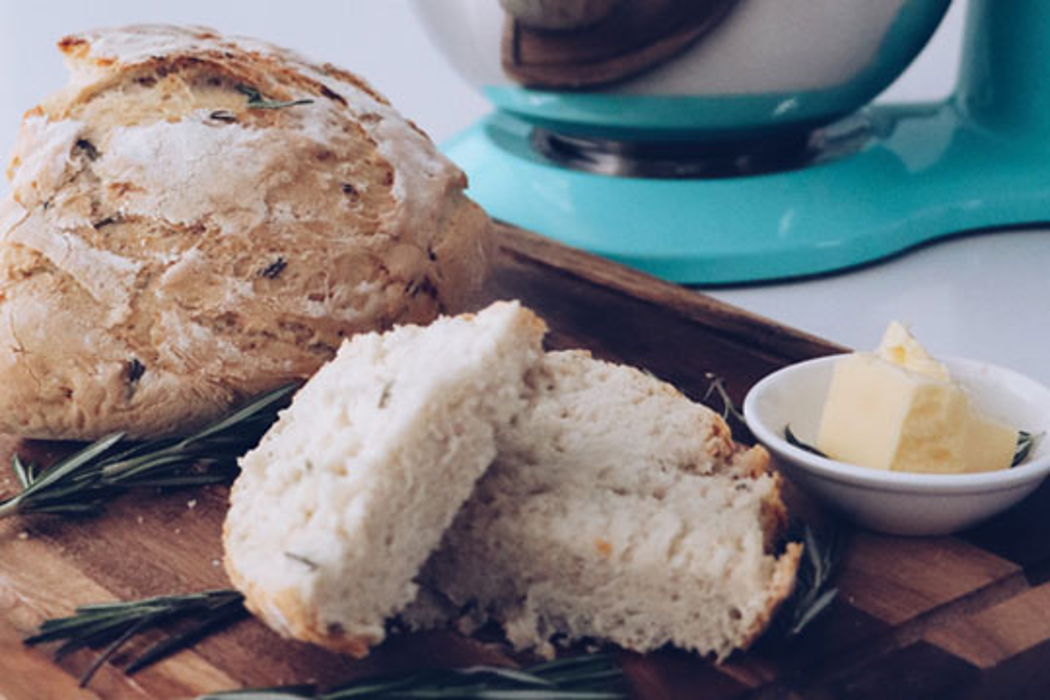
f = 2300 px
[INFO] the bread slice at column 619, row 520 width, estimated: 0.08m.
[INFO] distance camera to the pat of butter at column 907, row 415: 0.59m.
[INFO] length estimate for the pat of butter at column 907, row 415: 0.05m.
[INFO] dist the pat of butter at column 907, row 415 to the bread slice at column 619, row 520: 0.08m.
